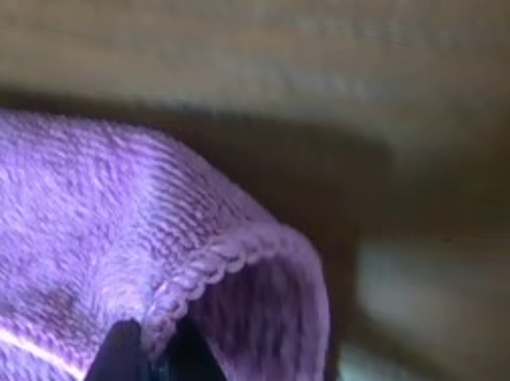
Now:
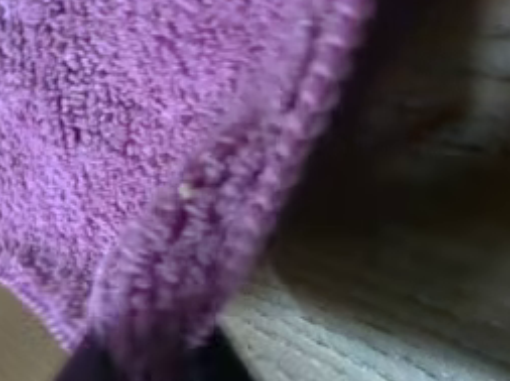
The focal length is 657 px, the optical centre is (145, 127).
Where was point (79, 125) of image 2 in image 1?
out of view
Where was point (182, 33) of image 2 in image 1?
out of view
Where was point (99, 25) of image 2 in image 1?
out of view
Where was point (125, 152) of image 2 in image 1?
out of view
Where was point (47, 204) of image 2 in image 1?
out of view
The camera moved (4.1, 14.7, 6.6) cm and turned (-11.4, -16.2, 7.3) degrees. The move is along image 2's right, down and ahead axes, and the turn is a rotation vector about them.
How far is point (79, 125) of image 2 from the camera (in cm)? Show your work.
In image 1: out of view, so can't triangulate
Depth by eye ≈ 11.5 cm
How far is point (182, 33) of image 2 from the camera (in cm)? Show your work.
In image 1: out of view, so can't triangulate
Depth by eye ≈ 9.3 cm
